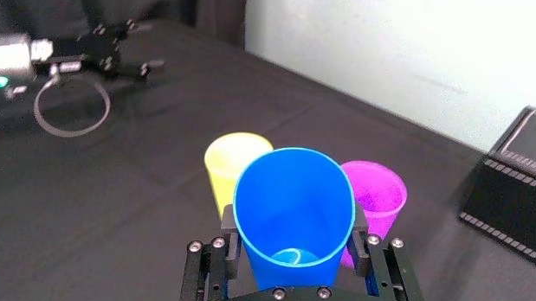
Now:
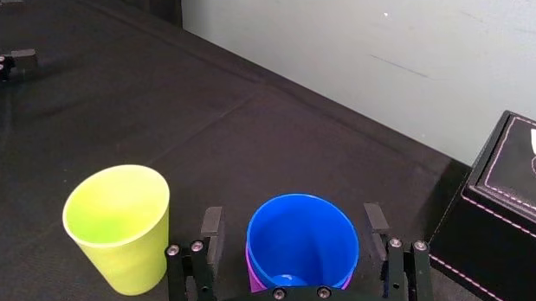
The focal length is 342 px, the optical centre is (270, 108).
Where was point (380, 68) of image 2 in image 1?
[421, 87]
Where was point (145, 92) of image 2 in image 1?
[228, 99]
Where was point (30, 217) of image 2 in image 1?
[161, 178]
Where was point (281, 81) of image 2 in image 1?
[336, 93]
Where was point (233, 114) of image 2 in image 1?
[299, 116]
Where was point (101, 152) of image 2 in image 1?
[203, 139]
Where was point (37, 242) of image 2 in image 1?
[169, 193]
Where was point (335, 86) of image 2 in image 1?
[379, 104]
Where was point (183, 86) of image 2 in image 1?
[257, 95]
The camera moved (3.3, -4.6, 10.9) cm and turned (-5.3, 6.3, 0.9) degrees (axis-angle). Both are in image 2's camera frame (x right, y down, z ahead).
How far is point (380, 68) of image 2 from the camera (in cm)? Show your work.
Match in image 1: (421, 87)
Lens distortion: small
Corrected for the turn = (421, 87) rotated by (5.3, -6.3, -0.9) degrees = (379, 54)
Shift in y = 54 - 68 = -14 px
Pixels from centre = 54 - 108 = -54 px
Depth = (focal length * move down - pixels from centre * move ahead) / shift = (342 * (-4.6) - (-54) * 10.9) / (-14) = (-1573.2 - (-588.6)) / (-14) = -984.6 / (-14) = 70.3 cm
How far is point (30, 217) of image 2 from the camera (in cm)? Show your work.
Match in image 1: (161, 178)
Lens distortion: small
Corrected for the turn = (161, 178) rotated by (5.3, -6.3, -0.9) degrees = (121, 150)
Shift in x = 121 - 30 = 91 px
Pixels from centre = 121 - 270 = -149 px
Depth = (focal length * move right - pixels from centre * move ahead) / shift = (342 * 3.3 - (-149) * 10.9) / 91 = (1128.6 - (-1624.1)) / 91 = 2752.7 / 91 = 30.2 cm
